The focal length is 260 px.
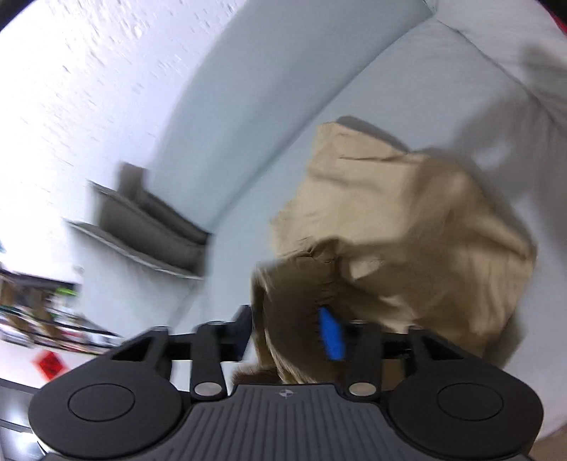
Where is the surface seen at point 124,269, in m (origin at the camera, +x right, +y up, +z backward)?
(-0.495, -0.060, -0.686)

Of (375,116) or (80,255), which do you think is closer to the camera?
(375,116)

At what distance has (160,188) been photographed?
719mm

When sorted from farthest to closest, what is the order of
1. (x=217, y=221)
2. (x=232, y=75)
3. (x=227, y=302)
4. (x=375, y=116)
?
(x=217, y=221), (x=227, y=302), (x=232, y=75), (x=375, y=116)

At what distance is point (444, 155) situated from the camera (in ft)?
0.79

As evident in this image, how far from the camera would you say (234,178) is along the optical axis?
0.65m

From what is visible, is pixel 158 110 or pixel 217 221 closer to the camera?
pixel 158 110

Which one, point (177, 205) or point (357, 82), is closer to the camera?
point (357, 82)

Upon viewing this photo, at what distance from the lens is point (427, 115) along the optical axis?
0.877 ft

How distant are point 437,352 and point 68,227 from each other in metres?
0.88

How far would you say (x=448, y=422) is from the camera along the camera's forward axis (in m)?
0.04

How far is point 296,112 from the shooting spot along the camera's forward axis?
0.49 metres

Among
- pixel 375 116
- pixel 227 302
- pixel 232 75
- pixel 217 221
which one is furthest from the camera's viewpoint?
pixel 217 221

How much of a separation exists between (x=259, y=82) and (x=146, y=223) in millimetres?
538

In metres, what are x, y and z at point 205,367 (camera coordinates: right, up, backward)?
(-0.023, -0.033, -0.065)

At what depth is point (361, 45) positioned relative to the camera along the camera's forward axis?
0.36m

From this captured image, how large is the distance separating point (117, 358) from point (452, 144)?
1.082 feet

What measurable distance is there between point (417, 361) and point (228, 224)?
0.65 meters

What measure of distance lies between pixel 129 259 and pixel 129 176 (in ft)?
0.96

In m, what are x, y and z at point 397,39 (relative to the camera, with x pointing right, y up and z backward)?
(0.190, 0.363, -0.316)

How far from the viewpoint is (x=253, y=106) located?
1.627 feet

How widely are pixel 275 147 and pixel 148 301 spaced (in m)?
0.65

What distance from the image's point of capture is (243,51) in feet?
1.32
